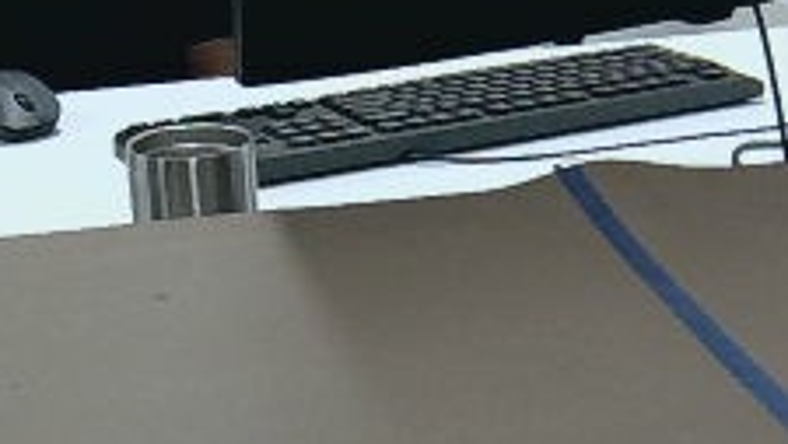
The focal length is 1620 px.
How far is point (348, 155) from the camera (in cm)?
104.6
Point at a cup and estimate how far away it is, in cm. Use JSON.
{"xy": [187, 166], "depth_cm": 70.5}
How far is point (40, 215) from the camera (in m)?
1.021
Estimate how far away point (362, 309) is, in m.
0.568
